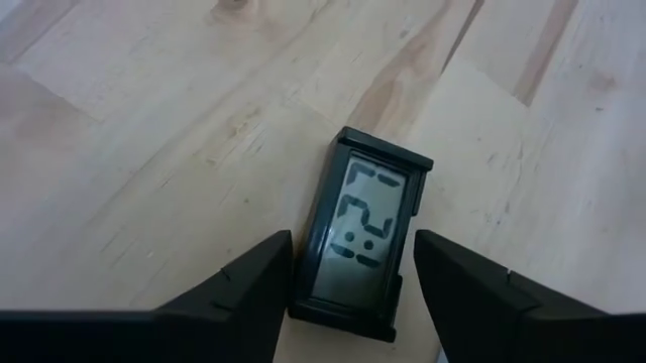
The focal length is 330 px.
Question: Measured from the camera, is the small black digital clock at (359, 237) farther than pixel (570, 275)? (yes/no)
Answer: no

Question: Estimate the distance from the camera to pixel (445, 335). (in millimeters)
Answer: approximately 86mm

Question: depth of pixel (543, 240)
(in millimeters)
Answer: approximately 137mm

Question: Does pixel (67, 262) sit beyond the 70mm mark from the camera? (yes/no)
Answer: yes

Question: Pixel (104, 109) — depth? (in millimeters)
Answer: approximately 105mm

Question: What's the camera depth reading for pixel (255, 180)? (in millimeters)
Answer: approximately 113mm

Question: Quick one: depth of pixel (144, 71)? (in millimeters)
Answer: approximately 110mm

